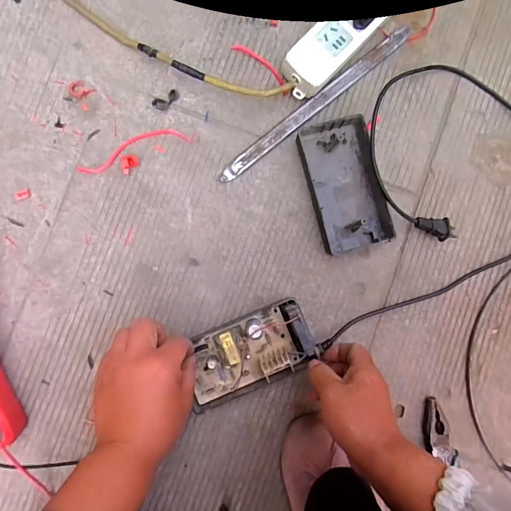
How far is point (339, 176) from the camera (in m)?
0.447
